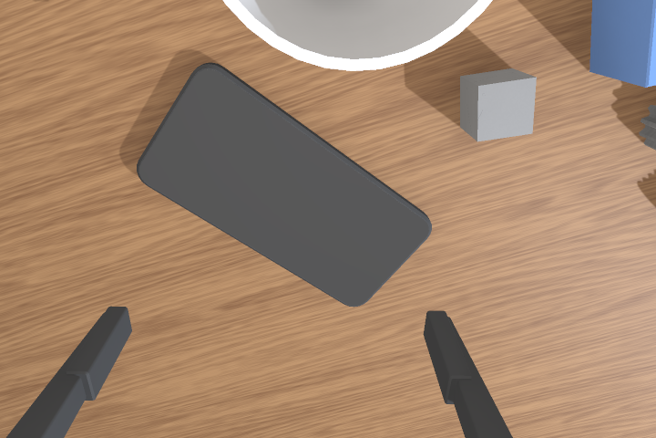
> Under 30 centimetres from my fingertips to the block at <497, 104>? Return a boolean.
True
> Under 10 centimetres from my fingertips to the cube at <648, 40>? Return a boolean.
False
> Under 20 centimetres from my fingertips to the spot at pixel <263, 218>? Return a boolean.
True
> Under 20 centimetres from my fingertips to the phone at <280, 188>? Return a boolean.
True
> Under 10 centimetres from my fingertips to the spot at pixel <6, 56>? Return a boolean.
False
